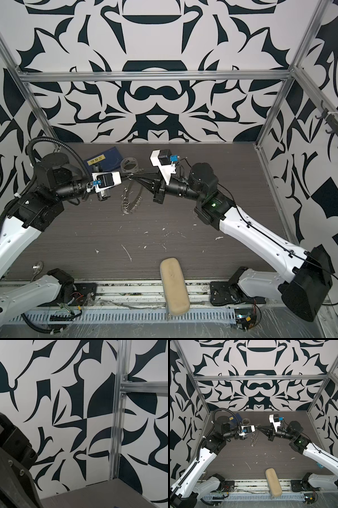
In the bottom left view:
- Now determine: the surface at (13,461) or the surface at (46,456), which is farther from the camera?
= surface at (46,456)
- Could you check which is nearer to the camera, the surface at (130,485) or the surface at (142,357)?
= surface at (142,357)
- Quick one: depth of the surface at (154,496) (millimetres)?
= 760
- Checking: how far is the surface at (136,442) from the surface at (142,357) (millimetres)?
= 305
